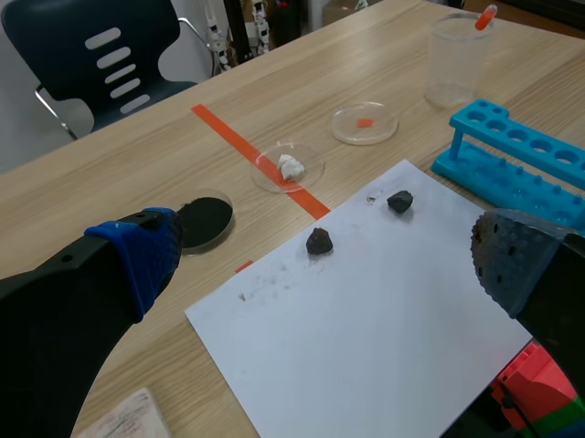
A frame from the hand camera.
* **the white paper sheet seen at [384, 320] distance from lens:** 307mm
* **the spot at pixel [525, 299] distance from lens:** 87mm
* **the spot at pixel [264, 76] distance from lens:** 613mm
